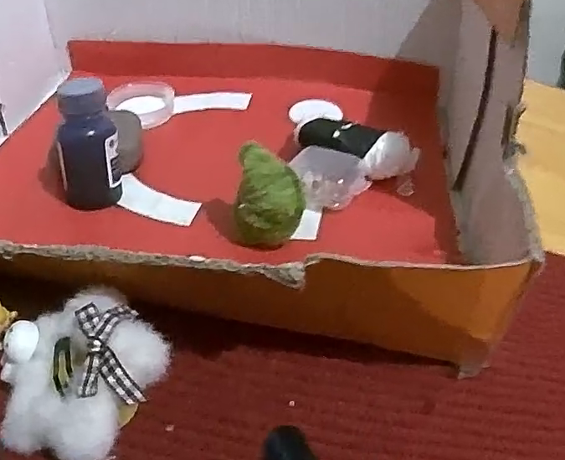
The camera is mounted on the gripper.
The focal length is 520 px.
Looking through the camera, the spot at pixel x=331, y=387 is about 17.2 cm away.
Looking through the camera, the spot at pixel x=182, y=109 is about 31.3 cm away.
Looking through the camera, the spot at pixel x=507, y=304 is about 15.4 cm away.
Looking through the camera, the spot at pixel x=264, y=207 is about 19.9 cm away.
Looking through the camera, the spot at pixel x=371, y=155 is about 24.9 cm away.
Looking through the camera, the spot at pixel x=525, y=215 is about 16.3 cm away.
